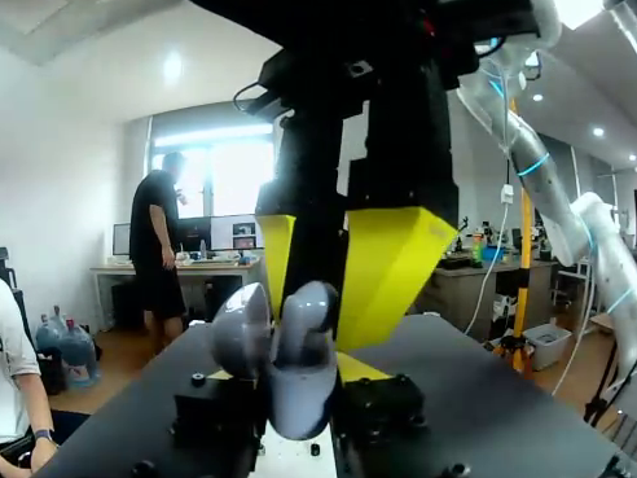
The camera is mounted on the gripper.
In terms of distance to the camera, which is greater: the spot at pixel <247, 38> or the spot at pixel <117, 223>?
Options: the spot at pixel <247, 38> | the spot at pixel <117, 223>
the spot at pixel <117, 223>
Distance, the spot at pixel <316, 149> to the spot at pixel <215, 224>?
Options: 2.6m | 8.6m | 4.7m
2.6m
Find the distance between the spot at pixel <110, 312> and the spot at pixel <247, 38>.
Options: 5.2m | 1.1m | 1.8m | 3.1m
3.1m
Depth reading at the spot at pixel <316, 149>? Roughly is fine.
0.1m
Farther one, the spot at pixel <159, 60> or the spot at pixel <110, 312>?
Options: the spot at pixel <110, 312> | the spot at pixel <159, 60>
the spot at pixel <110, 312>
please estimate depth for the spot at pixel <215, 224>
Options: 2.5m | 4.9m | 0.6m | 1.3m
2.5m
